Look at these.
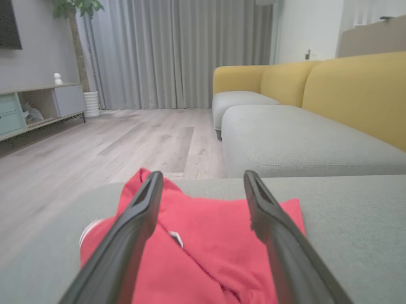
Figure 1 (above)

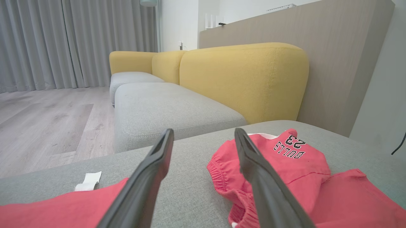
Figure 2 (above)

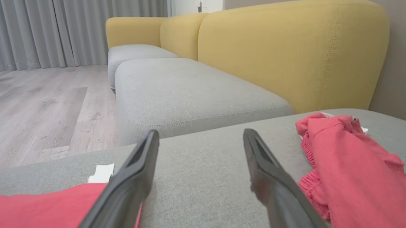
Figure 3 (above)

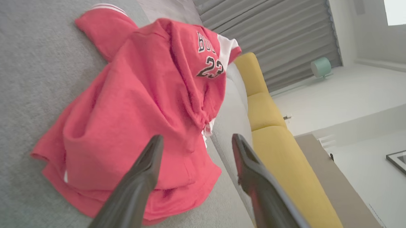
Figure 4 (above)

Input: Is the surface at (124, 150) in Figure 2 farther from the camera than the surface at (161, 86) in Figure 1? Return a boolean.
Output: false
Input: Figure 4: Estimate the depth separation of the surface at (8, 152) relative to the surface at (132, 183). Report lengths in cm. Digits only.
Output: 3
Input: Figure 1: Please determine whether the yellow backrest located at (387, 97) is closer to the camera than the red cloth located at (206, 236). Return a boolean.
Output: false
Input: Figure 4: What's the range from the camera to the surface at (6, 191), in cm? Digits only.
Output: 9
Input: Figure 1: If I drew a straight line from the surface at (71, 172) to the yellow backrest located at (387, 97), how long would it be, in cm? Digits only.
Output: 172
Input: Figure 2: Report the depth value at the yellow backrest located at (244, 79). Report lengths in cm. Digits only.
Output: 79
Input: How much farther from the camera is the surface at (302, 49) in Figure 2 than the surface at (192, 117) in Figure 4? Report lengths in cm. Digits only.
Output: 58
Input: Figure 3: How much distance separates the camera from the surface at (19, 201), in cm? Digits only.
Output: 21
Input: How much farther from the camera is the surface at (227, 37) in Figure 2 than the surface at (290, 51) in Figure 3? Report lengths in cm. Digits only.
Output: 55
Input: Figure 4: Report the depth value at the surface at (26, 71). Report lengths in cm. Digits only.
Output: 12
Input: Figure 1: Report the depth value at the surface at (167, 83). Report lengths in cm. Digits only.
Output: 356
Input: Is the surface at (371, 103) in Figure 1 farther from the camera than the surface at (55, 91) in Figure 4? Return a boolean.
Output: true
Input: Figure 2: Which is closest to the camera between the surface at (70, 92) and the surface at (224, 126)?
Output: surface at (224, 126)
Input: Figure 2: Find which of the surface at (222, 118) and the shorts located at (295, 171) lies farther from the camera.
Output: surface at (222, 118)
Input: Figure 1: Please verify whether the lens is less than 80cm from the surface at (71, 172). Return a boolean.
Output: false
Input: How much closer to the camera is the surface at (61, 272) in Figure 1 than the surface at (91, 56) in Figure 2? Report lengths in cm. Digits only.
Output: 257
